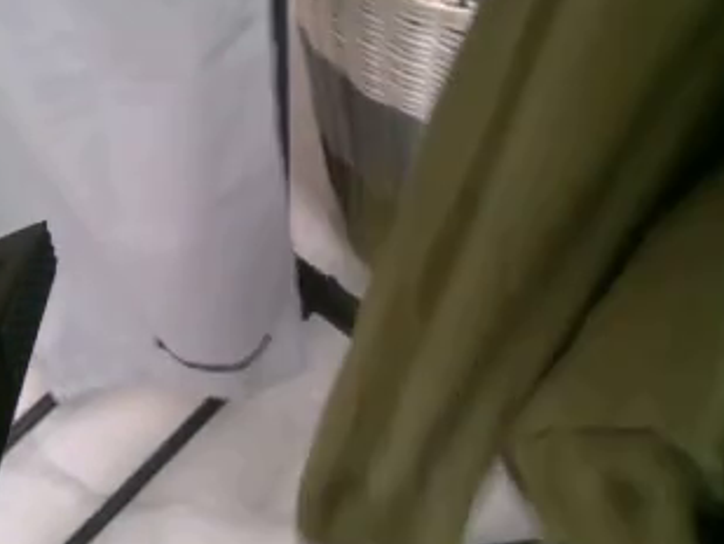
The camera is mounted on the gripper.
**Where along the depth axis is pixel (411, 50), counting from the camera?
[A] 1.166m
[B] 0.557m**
B

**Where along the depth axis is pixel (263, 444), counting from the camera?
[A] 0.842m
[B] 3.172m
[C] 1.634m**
A

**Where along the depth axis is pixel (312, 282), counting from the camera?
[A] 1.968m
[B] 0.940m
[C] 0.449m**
B

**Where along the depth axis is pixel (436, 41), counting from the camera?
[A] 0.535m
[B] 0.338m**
A

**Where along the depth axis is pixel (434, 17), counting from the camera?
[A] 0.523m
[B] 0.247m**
A

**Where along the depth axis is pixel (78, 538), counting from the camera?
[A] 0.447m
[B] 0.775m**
B

